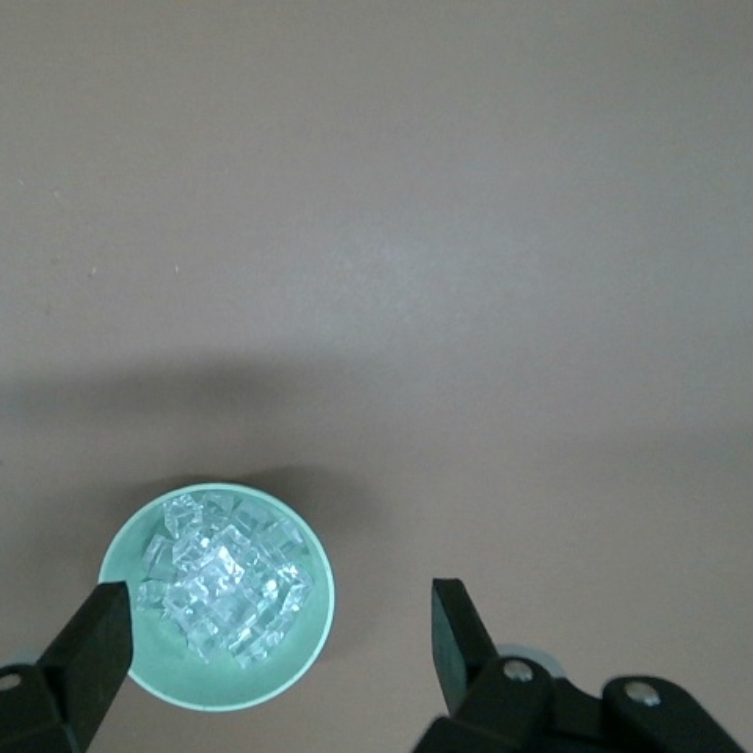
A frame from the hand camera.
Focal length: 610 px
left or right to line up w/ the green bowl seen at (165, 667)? Left.
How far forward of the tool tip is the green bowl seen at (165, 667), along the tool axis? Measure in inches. Around 7 inches.
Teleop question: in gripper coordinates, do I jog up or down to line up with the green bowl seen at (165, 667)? Down.
